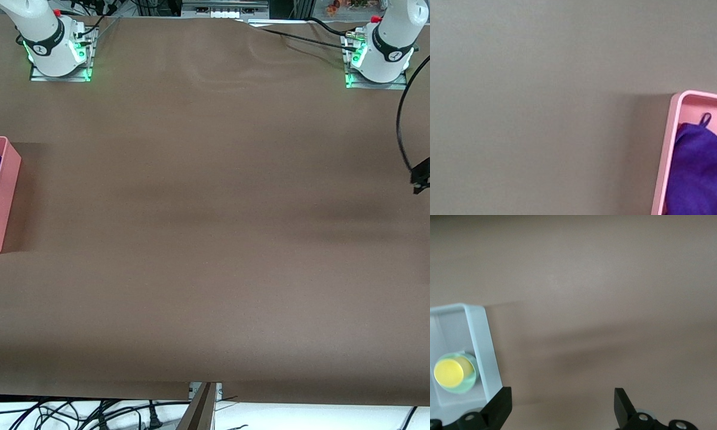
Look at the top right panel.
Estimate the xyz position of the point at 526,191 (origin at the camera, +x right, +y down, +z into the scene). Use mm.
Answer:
(-68, 125, 589)

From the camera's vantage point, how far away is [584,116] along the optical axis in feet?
1.879

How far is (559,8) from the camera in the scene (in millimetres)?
560

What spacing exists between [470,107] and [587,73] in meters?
0.169

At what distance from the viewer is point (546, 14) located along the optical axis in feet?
1.844

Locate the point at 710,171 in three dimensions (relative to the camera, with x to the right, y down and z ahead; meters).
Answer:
(0.191, 0.089, 0.536)

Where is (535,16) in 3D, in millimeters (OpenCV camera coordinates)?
(-48, -121, 563)

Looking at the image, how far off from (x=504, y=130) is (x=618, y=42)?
0.201 m

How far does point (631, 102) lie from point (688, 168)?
4.87 inches

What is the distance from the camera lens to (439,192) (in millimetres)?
597

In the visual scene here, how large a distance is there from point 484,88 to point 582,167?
175 mm

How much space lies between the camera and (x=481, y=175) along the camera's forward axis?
0.591 meters

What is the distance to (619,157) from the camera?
576 millimetres

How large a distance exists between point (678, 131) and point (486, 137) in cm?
27.2

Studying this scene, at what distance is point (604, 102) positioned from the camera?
1.867 ft

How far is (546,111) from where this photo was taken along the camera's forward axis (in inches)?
22.63

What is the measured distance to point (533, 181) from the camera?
23.12 inches

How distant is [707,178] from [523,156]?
0.263 metres
